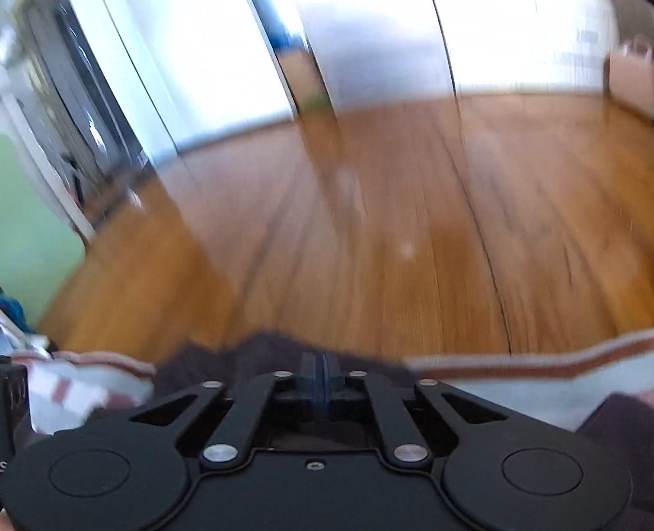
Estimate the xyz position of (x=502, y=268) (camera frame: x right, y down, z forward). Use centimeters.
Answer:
(22.3, 0.0, 36.9)

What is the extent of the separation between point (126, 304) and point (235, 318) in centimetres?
30.6

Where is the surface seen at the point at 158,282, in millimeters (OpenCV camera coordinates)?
(-335, 29, 583)

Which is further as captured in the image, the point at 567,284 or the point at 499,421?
the point at 567,284

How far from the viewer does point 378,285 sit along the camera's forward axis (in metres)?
0.413

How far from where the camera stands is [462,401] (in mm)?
79

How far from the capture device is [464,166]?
0.580 m

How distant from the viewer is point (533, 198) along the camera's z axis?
453 mm

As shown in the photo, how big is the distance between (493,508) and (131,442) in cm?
7.1

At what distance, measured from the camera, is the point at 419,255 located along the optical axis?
0.431m

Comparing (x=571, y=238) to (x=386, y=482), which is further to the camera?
(x=571, y=238)

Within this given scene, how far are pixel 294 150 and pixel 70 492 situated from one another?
959mm

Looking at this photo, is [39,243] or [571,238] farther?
[39,243]

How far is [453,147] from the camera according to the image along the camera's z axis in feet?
2.155

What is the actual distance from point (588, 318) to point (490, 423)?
0.333 meters

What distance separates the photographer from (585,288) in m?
0.302

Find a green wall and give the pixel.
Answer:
(13, 214)

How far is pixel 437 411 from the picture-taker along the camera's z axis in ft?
0.237
